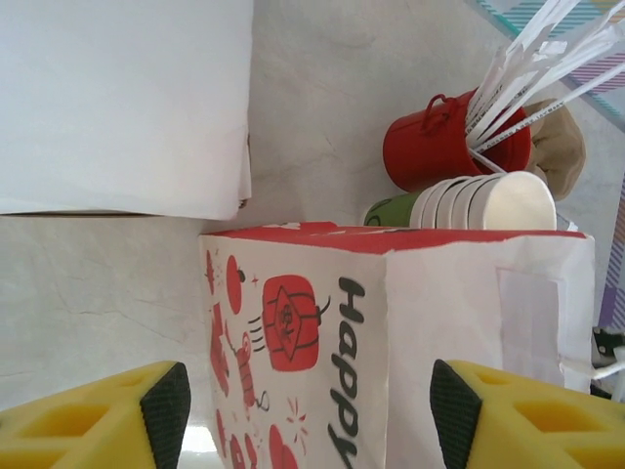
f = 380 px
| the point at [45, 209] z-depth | 0.244 m |
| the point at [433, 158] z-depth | 0.374 m |
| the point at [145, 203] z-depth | 0.269 m |
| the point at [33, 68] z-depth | 0.238 m |
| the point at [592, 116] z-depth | 0.641 m |
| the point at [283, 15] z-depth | 0.381 m |
